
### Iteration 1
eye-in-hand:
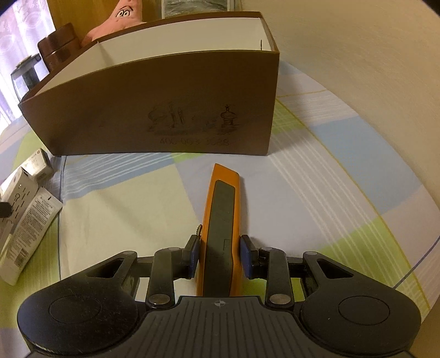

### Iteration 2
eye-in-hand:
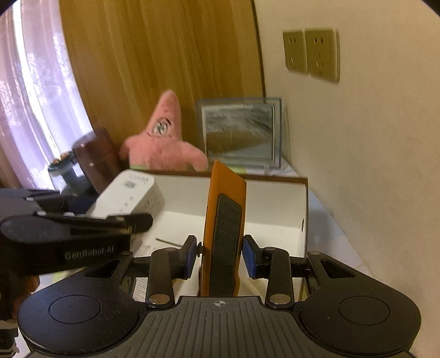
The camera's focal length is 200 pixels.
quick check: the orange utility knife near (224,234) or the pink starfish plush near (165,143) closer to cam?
orange utility knife

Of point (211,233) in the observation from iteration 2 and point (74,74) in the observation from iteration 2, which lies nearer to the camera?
point (211,233) in the observation from iteration 2

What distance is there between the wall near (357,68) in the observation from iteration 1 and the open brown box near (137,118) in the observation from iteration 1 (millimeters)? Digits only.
322

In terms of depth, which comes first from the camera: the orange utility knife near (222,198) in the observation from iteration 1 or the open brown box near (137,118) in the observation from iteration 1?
orange utility knife

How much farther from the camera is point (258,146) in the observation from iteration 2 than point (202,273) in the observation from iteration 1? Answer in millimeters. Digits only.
374

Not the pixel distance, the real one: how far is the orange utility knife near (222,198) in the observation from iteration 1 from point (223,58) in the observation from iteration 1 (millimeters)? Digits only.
108

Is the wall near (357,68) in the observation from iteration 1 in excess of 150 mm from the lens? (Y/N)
Y

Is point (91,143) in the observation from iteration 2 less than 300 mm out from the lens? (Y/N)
N

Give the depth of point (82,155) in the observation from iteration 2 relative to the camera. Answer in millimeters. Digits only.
430

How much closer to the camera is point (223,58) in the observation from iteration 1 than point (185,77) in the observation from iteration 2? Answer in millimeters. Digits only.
344

